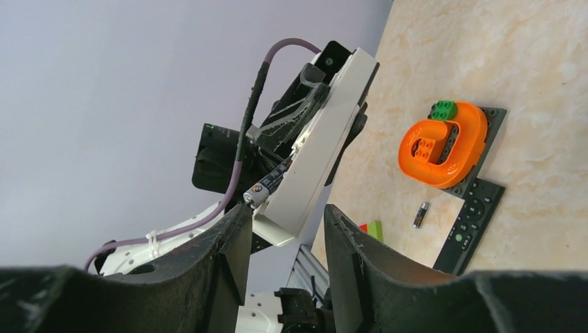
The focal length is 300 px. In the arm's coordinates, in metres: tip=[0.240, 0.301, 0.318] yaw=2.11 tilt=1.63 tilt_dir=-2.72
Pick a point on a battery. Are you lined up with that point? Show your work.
Battery: at (423, 208)
Going straight down, the gripper lands at: (286, 209)
Offset right in the picture ≈ -0.126 m, after correcting for the viewing angle (in raw pixels, the point is right of the landing spot)
Offset up in the picture ≈ 0.202 m
Picture right, in the arm's axes = (cos(yaw), sin(yaw)) = (cos(2.11), sin(2.11)) = (-0.513, 0.858)
Picture up, in the arm's axes = (-sin(yaw), cos(yaw)) = (-0.858, -0.513)
Move = offset right × picture right + offset up × picture up = -0.126 × (-0.513, 0.858) + 0.202 × (-0.858, -0.513) = (-0.109, -0.212) m
Goal = tip + move = (0.240, 0.301) + (-0.109, -0.212) = (0.131, 0.089) m
Distance to move = √((-0.109)² + (-0.212)²) = 0.238 m
Lined up (within 0.02 m)? 0.238 ≥ 0.02, so no
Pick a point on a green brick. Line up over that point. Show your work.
Green brick: at (444, 114)
Going straight down, the gripper lands at: (286, 209)
Offset right in the picture ≈ -0.009 m, after correcting for the viewing angle (in raw pixels, the point is right of the landing spot)
Offset up in the picture ≈ 0.284 m
Picture right, in the arm's axes = (cos(yaw), sin(yaw)) = (cos(2.11), sin(2.11)) = (-0.513, 0.858)
Picture up, in the arm's axes = (-sin(yaw), cos(yaw)) = (-0.858, -0.513)
Move = offset right × picture right + offset up × picture up = -0.009 × (-0.513, 0.858) + 0.284 × (-0.858, -0.513) = (-0.239, -0.153) m
Goal = tip + move = (0.240, 0.301) + (-0.239, -0.153) = (0.001, 0.148) m
Distance to move = √((-0.239)² + (-0.153)²) = 0.284 m
Lined up before moving (within 0.02 m)? 0.284 ≥ 0.02, so no
